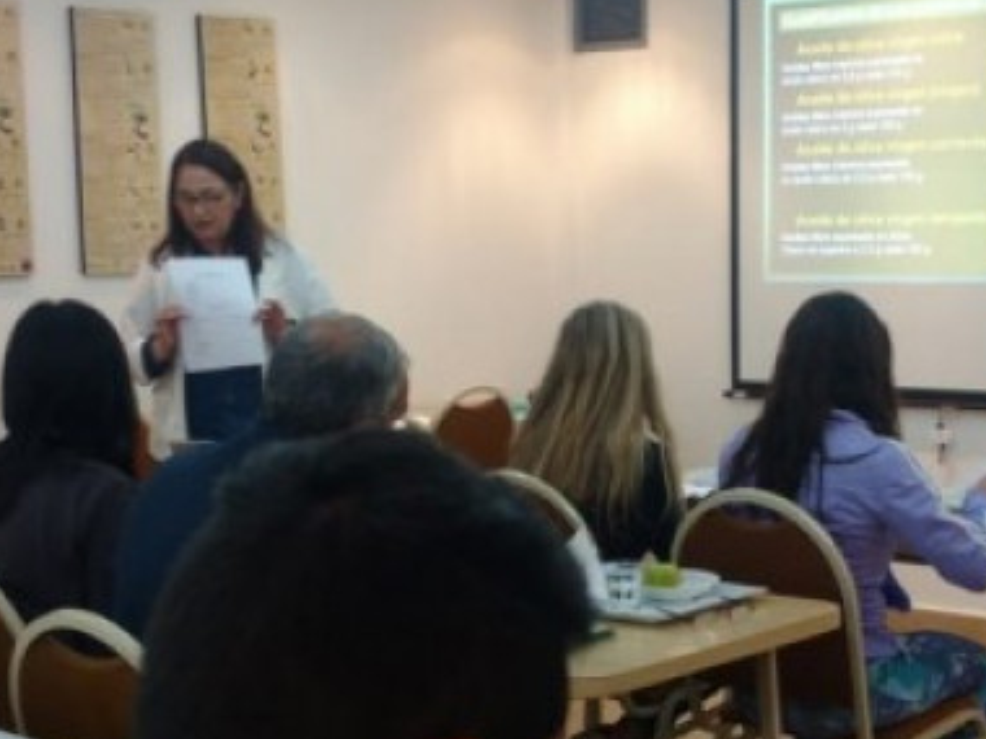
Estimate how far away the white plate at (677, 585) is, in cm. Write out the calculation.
Opposite edges: (642, 579), (720, 591)
Physical size ≈ 15.0 cm
Size in the image = √((720 − 642)² + (591 − 579)²) = 79 px
Focal length ≈ 1850 px
Distance = focal length × physical size ÷ size in the image = 1850 × 15.0 ÷ 79 = 351.3 cm
